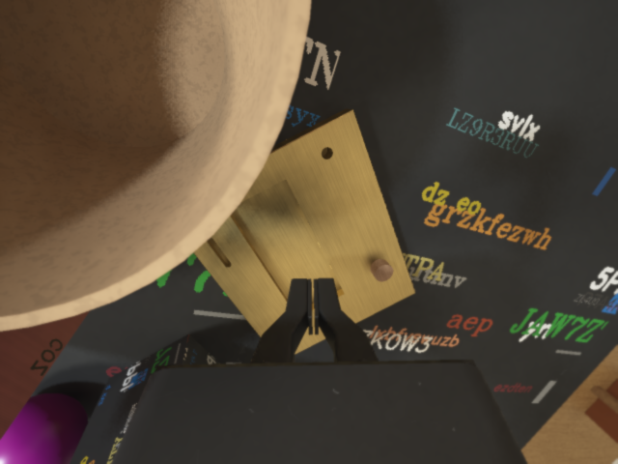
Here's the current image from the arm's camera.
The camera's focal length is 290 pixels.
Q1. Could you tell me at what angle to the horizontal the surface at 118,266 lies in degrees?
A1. 89

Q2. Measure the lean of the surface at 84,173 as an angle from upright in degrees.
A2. 11

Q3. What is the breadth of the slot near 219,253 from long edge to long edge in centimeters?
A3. 0.4

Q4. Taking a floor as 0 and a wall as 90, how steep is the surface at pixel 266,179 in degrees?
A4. 0

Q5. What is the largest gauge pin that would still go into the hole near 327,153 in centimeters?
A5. 0.7

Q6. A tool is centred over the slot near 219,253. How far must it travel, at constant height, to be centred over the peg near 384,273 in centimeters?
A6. 11.0

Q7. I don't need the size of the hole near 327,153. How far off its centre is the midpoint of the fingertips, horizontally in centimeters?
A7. 6.6

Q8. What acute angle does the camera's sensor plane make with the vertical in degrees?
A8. 62

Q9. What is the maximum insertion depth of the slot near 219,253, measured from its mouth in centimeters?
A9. 0.5

